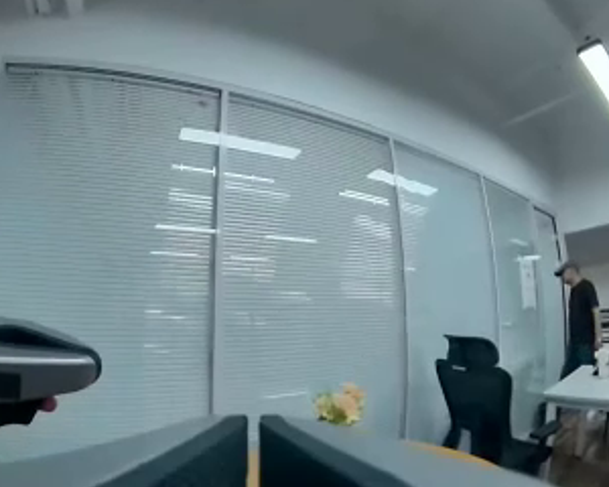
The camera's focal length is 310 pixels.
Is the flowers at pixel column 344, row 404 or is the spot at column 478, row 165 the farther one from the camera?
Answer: The spot at column 478, row 165
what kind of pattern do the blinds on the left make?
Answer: they make thin horizontal stripes.
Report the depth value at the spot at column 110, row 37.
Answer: 122.2 centimeters
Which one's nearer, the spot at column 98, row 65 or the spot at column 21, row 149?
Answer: The spot at column 21, row 149
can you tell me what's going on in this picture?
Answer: it's an office with a long glass partition, a black chair, some pale yellow-orange flowers, and a person in a cap and dark clothes standing by a white table on the right.
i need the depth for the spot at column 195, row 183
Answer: 129.2 centimeters
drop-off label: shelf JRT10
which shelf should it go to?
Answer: shelf JRT10
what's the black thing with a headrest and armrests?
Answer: it's an office chair.
